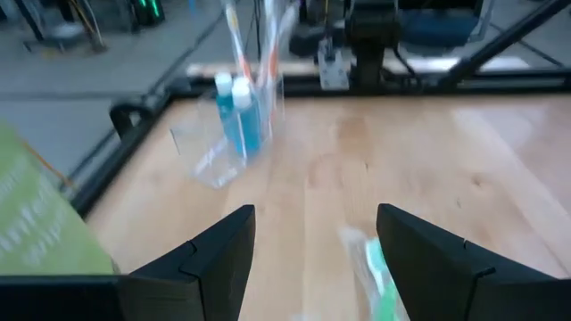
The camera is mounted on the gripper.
How far is point (x=260, y=84) to point (x=310, y=119) in centimeters? Number only.
Answer:
10.6
What distance separates point (x=368, y=23) from the camera in centimeters? Number only.
Answer:
44.4
Let me know the depth of point (x=78, y=248). In centimeters, please. Number only.
Answer:
18.4
In this picture, how far from the camera is point (x=260, y=84) in centimeters? Number only.
Answer:
40.5
What depth would a depth sensor at the camera report for point (x=229, y=159) in centimeters? Number only.
Answer:
40.1
